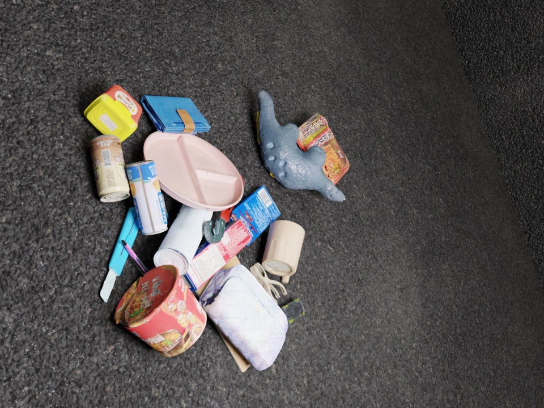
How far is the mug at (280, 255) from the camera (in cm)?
120.9
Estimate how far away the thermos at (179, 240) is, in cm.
102.6
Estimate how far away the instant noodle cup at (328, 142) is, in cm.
142.8
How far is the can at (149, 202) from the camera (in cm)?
97.1
